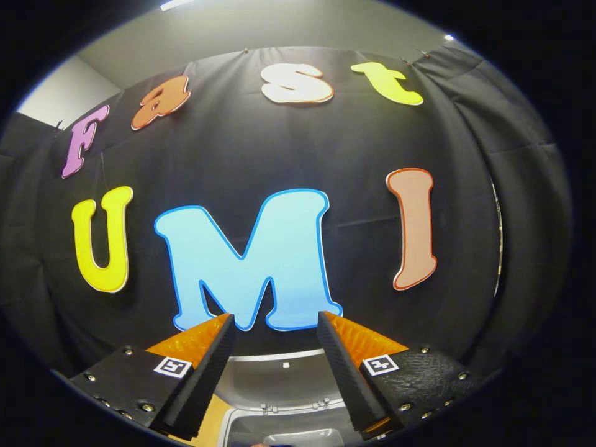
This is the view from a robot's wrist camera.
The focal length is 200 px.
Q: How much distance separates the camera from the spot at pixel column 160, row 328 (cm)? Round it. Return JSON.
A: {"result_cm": 31}
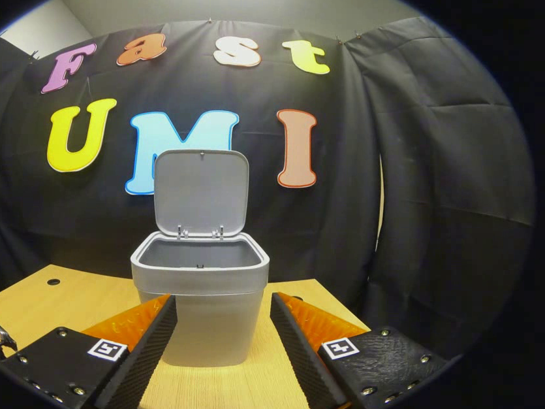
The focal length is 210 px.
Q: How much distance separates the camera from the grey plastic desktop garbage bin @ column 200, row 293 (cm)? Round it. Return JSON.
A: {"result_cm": 23}
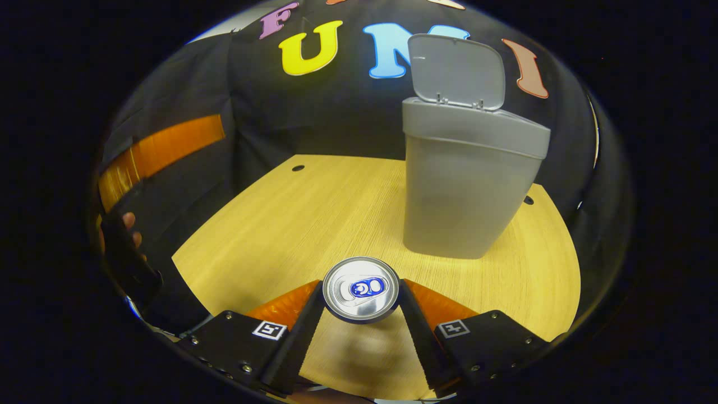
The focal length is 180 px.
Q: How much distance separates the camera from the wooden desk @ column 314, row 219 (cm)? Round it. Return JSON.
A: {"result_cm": 41}
